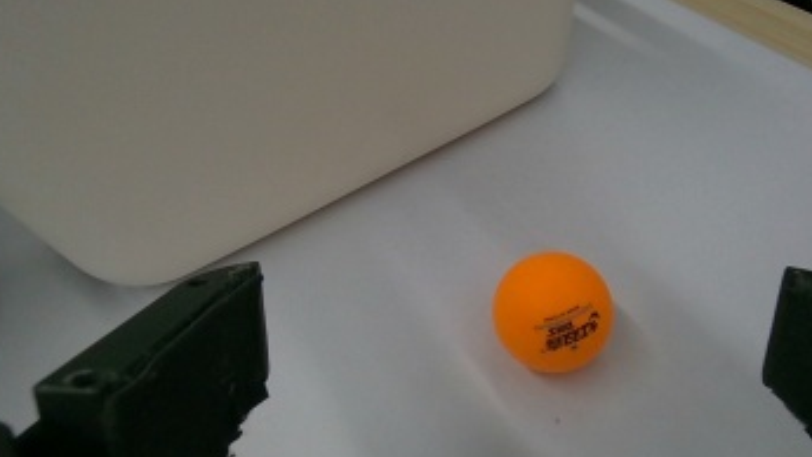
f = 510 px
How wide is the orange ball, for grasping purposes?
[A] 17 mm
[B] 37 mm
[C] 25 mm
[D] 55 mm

[B]

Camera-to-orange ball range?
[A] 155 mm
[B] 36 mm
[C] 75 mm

[A]

